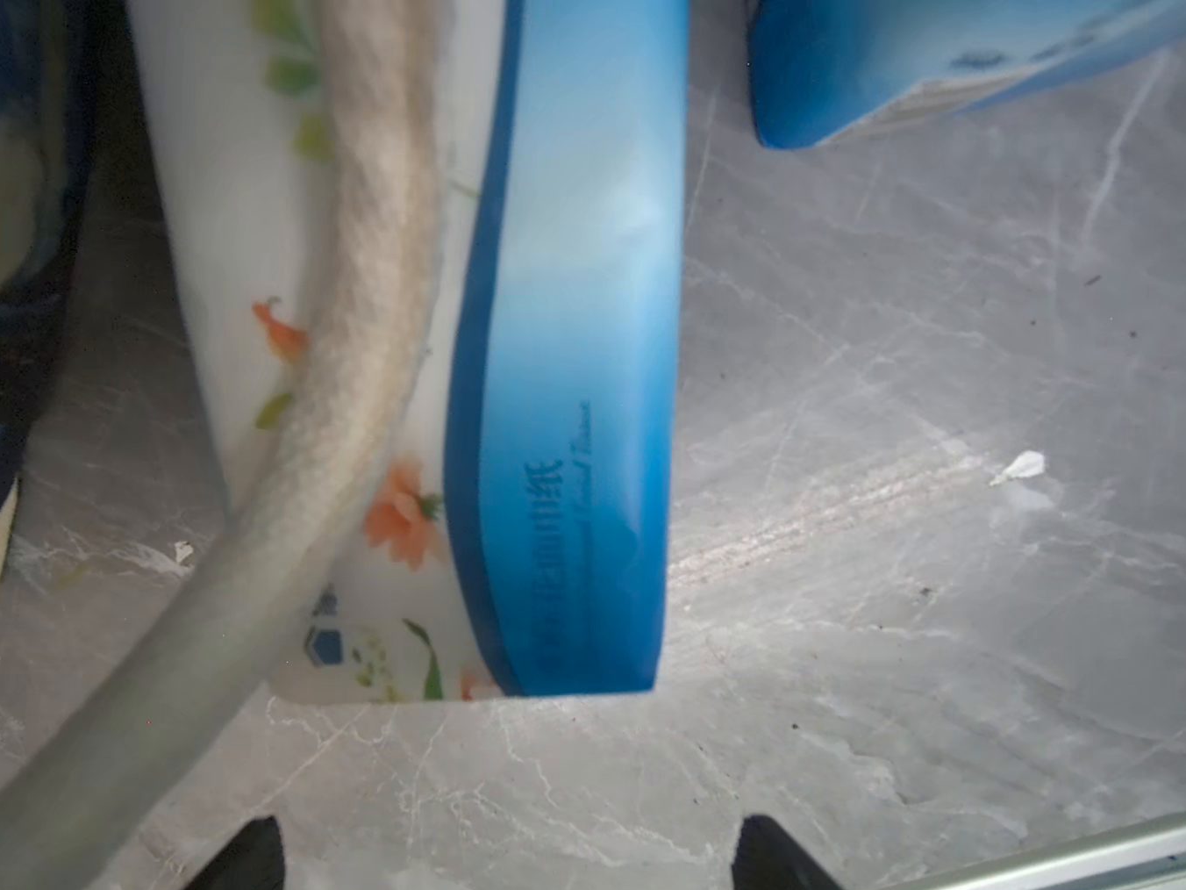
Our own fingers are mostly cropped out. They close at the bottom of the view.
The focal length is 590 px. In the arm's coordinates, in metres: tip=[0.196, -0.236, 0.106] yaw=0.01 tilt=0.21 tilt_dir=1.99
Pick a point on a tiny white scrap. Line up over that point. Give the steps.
Tiny white scrap: at (1032, 462)
Spot straight below the gripper: (541, 605)
Gap right in the image ≈ 0.131 m
Gap up in the image ≈ 0.045 m
Image right, in the arm's axes = (cos(yaw), sin(yaw)) = (cos(0.01), sin(0.01)) = (1.000, 0.010)
Image up, in the arm's axes = (-sin(yaw), cos(yaw)) = (-0.010, 1.000)
Move = gap right × image right + gap up × image up = 0.131 × (1.000, 0.010) + 0.045 × (-0.010, 1.000) = (0.131, 0.046) m
Goal = tip + move = (0.196, -0.236) + (0.131, 0.046) = (0.327, -0.190) m
Length of the move = √(0.131² + 0.046²) = 0.139 m
Lined up before the move (within 0.02 m)? 0.139 ≥ 0.02, so no
